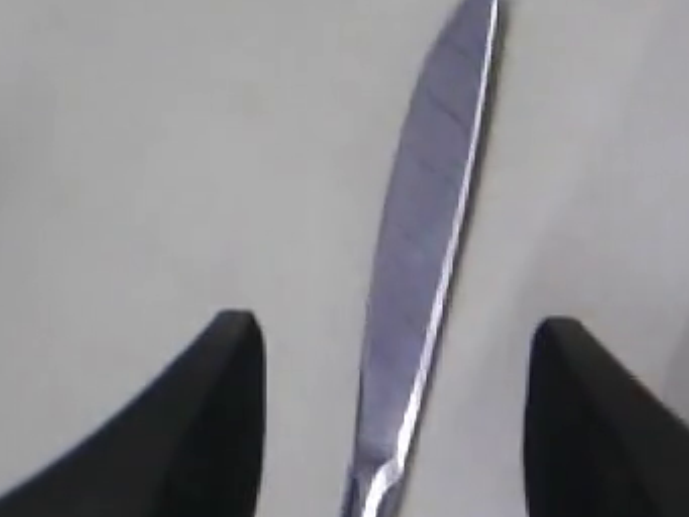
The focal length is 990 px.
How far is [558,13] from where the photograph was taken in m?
0.182

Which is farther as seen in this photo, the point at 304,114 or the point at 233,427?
the point at 304,114

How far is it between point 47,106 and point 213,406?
16.5 cm

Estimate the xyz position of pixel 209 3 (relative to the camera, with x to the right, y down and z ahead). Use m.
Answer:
(-0.030, -0.057, 0.219)

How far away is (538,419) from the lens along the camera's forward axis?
113mm

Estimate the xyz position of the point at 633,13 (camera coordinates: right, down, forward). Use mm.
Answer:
(52, -44, 176)

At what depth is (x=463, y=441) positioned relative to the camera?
19.5cm

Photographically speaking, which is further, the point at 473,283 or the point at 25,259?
the point at 25,259

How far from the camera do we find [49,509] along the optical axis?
3.08 inches

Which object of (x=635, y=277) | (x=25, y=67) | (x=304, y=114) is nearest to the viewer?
(x=635, y=277)

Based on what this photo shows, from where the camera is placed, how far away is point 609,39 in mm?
178

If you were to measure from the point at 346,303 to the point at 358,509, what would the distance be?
4.0 centimetres

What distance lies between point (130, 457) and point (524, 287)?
0.373ft

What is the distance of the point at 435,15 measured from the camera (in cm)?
19.4

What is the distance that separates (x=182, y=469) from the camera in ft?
0.284

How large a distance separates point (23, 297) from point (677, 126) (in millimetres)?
158

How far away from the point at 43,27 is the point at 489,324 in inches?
5.24

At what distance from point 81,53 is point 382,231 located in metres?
0.091

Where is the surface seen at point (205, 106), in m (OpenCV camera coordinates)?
(-0.031, -0.034, 0.220)

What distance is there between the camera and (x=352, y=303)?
204 mm

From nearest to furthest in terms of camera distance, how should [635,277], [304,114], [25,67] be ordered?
[635,277]
[304,114]
[25,67]

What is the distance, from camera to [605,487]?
89 millimetres
